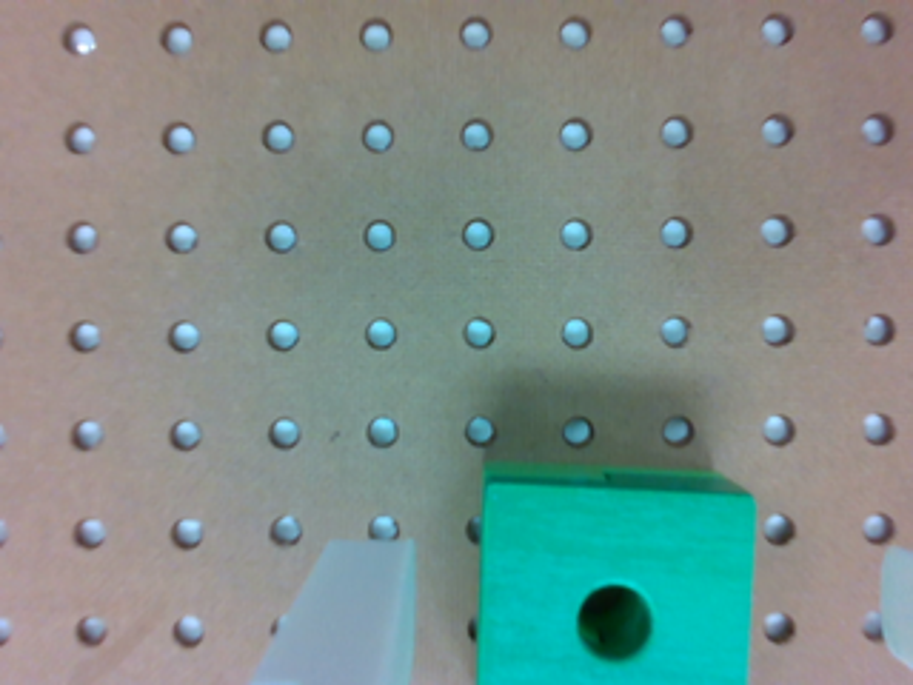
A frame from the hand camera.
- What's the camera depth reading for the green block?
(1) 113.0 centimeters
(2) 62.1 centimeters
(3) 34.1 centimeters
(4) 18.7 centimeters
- (4) 18.7 centimeters
